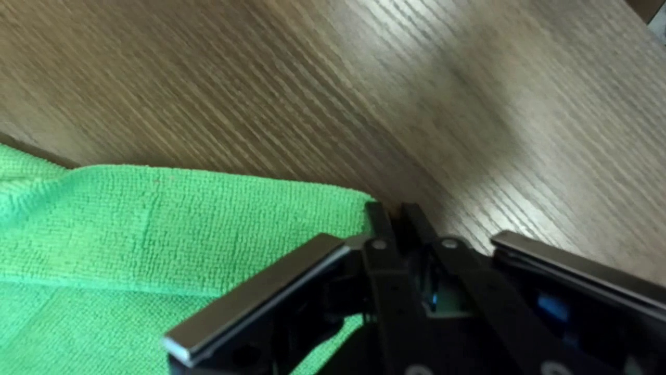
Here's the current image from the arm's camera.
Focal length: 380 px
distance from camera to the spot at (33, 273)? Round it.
6in

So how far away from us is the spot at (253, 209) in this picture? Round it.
7in

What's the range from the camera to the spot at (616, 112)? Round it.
7in

